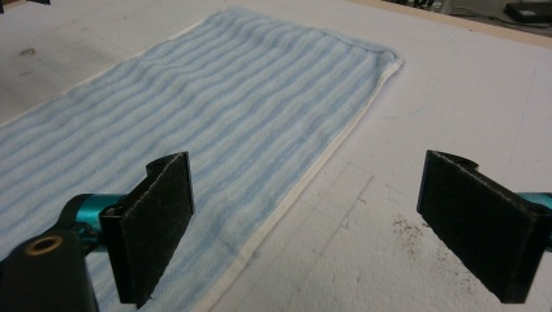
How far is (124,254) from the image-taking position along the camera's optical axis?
0.06 meters

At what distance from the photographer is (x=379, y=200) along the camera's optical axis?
0.618 feet

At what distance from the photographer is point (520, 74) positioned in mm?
270

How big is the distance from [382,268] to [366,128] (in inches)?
4.51

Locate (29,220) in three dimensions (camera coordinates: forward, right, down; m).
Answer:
(0.190, -0.166, 0.044)

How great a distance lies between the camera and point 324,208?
0.613ft

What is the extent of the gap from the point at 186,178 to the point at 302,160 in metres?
0.13

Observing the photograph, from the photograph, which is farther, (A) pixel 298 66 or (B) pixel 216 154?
(A) pixel 298 66

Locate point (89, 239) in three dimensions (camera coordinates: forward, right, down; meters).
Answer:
(0.065, -0.043, 0.020)

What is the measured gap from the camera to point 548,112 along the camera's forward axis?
235mm

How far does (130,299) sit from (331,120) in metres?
0.20

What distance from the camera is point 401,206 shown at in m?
0.18

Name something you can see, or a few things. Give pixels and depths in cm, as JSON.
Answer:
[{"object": "towel", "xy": [195, 111], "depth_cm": 25.6}]

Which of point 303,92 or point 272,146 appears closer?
point 272,146

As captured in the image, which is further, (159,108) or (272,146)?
(159,108)

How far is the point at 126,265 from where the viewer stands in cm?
6.4

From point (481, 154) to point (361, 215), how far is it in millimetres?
109

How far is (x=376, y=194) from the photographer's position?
19.1cm
